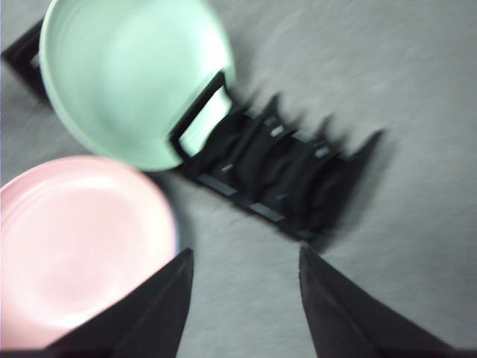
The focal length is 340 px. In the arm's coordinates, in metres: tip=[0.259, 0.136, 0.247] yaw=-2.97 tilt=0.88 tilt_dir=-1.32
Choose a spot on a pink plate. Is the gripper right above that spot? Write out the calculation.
Pink plate: pixel (88, 225)
Spot straight below the gripper: (264, 323)
Error right in the image ≈ -0.185 m
Error up in the image ≈ 0.094 m
Image right, in the arm's axes = (cos(yaw), sin(yaw)) = (cos(-2.97), sin(-2.97)) = (-0.985, -0.171)
Image up, in the arm's axes = (-sin(yaw), cos(yaw)) = (0.171, -0.985)
Move = error right * image right + error up * image up = -0.185 * (-0.985, -0.171) + 0.094 * (0.171, -0.985) = (0.198, -0.061) m
Target = tip + move = (0.259, 0.136) + (0.198, -0.061) = (0.457, 0.075) m
Distance to move = sqrt(0.198^2 + (-0.061)^2) = 0.207 m
Lined up (within 0.02 m)? 0.207 >= 0.02, so no
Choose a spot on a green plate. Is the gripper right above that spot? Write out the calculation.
Green plate: pixel (124, 63)
Spot straight below the gripper: (264, 323)
Error right in the image ≈ -0.133 m
Error up in the image ≈ 0.230 m
Image right, in the arm's axes = (cos(yaw), sin(yaw)) = (cos(-2.97), sin(-2.97)) = (-0.985, -0.171)
Image up, in the arm's axes = (-sin(yaw), cos(yaw)) = (0.171, -0.985)
Move = error right * image right + error up * image up = -0.133 * (-0.985, -0.171) + 0.230 * (0.171, -0.985) = (0.170, -0.204) m
Target = tip + move = (0.259, 0.136) + (0.170, -0.204) = (0.429, -0.068) m
Distance to move = sqrt(0.170^2 + (-0.204)^2) = 0.266 m
Lined up (within 0.02 m)? 0.266 >= 0.02, so no
